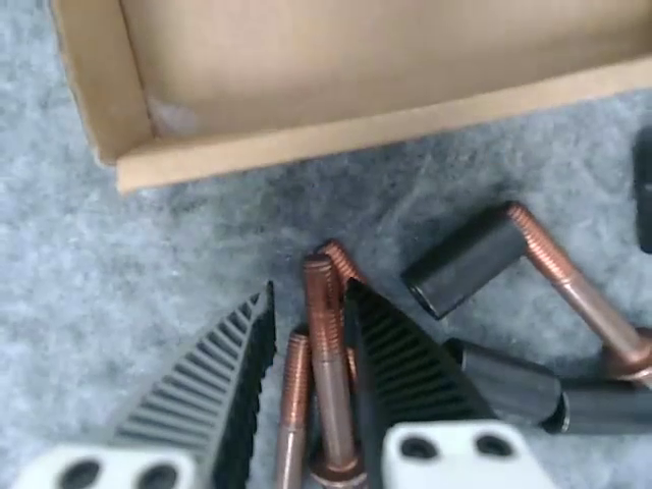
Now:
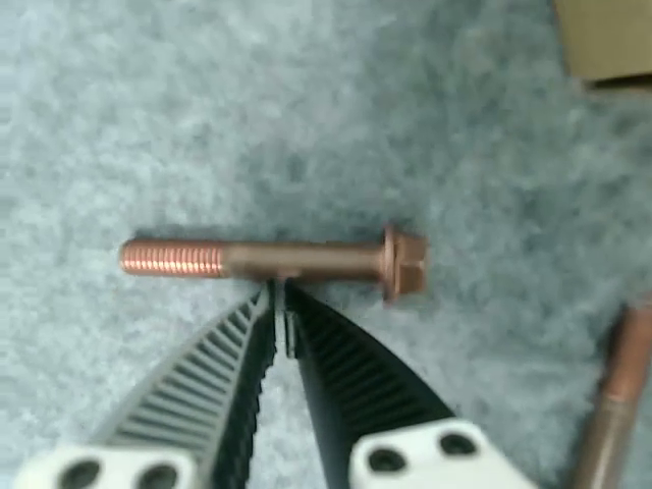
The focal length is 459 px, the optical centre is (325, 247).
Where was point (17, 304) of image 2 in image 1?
out of view
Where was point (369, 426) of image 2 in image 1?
on the gripper
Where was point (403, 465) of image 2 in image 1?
on the gripper
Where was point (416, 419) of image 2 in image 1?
on the gripper
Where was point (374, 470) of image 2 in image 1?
on the gripper
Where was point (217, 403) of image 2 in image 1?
on the gripper
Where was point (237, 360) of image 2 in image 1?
on the gripper
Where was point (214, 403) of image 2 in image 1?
on the gripper
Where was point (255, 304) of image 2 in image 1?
on the gripper
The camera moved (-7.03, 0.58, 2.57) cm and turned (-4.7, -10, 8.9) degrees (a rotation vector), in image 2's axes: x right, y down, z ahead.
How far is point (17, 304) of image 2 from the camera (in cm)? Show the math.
Same point in image 1: out of view, so can't triangulate
Estimated depth ≈ 13.7 cm
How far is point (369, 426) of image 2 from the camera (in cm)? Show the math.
Same point in image 1: it moves with the camera, so can't triangulate
Estimated depth ≈ 8.3 cm
